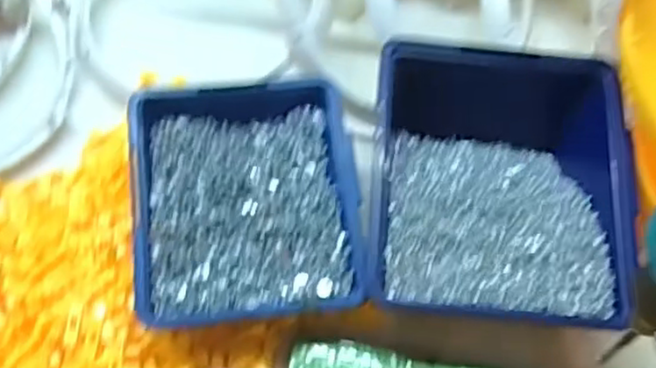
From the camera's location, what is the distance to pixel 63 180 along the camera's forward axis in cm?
43.3

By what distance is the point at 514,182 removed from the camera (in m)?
0.411

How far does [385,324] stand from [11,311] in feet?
0.682

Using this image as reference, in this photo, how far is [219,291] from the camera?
36.7 centimetres

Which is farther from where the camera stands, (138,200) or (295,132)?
(295,132)

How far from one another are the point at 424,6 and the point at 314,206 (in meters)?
0.227

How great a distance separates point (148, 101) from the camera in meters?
0.400

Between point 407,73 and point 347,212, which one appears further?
point 407,73

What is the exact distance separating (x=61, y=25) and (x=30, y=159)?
0.099 m

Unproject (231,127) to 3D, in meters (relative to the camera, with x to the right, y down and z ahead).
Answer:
(-0.058, -0.034, 0.416)

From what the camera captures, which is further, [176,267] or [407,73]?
[407,73]

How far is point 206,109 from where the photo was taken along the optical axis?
415 millimetres

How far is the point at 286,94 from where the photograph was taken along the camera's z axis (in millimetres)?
417

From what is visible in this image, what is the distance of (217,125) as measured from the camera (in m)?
0.414

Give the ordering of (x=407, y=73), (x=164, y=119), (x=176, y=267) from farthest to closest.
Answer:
(x=407, y=73)
(x=164, y=119)
(x=176, y=267)

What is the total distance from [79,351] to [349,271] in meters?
0.149

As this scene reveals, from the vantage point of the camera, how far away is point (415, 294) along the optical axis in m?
0.364

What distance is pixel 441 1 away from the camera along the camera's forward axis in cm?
53.9

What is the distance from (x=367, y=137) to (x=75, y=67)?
0.215 meters

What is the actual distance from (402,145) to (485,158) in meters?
0.053

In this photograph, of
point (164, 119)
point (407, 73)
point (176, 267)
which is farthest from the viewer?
point (407, 73)

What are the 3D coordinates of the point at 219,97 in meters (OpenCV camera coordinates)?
(-0.064, -0.051, 0.408)

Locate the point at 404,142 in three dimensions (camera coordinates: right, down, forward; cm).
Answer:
(5.0, -2.7, 45.3)
